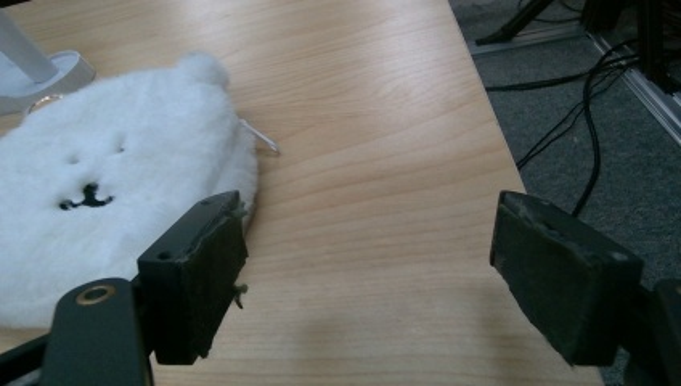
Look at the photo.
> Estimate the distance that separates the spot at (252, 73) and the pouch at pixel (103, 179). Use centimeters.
11.9 centimeters
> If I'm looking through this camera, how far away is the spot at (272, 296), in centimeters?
13.2 centimeters
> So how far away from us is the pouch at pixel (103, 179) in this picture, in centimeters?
14.8 centimeters
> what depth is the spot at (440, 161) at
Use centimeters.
15.4 centimeters
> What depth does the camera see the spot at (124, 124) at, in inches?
6.5 inches
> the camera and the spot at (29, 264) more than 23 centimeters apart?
no
